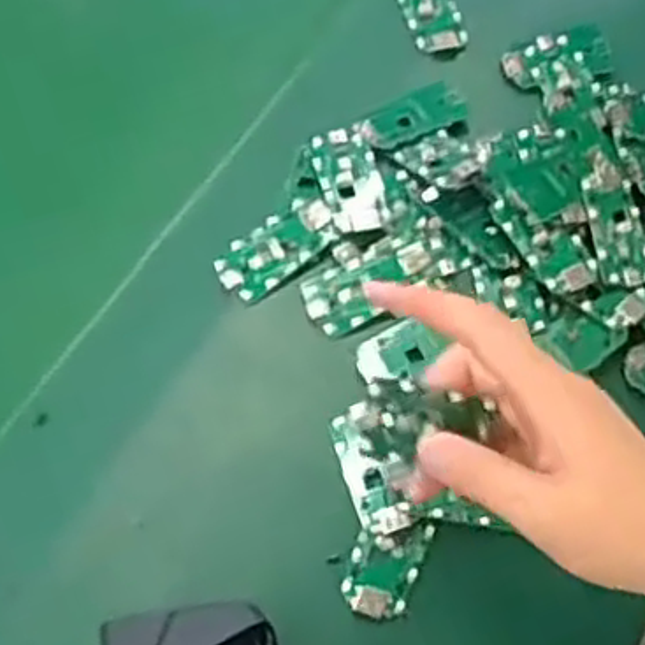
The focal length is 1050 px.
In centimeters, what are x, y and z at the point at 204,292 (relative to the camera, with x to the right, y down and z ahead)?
(-5.7, -1.4, 53.0)

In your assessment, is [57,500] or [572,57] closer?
[57,500]

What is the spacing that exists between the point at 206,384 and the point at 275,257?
0.241 ft

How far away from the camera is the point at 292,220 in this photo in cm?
54.1

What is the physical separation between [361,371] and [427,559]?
97 millimetres

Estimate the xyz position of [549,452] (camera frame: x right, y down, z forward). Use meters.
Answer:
(0.083, 0.047, 0.376)

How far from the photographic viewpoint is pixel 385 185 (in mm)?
558

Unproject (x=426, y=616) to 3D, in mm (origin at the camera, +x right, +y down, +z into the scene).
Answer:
(45, 129, 451)

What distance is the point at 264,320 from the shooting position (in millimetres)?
520

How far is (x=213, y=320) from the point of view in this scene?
0.523 metres

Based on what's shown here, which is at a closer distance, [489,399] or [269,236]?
[489,399]

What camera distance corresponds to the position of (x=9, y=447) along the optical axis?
0.499 m

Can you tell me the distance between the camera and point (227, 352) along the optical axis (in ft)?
1.691

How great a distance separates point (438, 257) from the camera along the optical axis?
54.4 cm

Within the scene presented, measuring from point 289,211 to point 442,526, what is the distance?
18.0cm

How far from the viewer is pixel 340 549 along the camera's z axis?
0.465 m

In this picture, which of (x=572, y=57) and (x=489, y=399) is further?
(x=572, y=57)

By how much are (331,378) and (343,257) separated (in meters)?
0.068

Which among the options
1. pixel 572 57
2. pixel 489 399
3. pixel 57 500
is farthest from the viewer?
pixel 572 57

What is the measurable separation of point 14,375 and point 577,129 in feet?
1.033

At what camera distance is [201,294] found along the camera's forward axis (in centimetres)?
53.0

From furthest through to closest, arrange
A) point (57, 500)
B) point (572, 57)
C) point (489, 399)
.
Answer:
point (572, 57) → point (57, 500) → point (489, 399)

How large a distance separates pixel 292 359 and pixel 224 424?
0.148ft
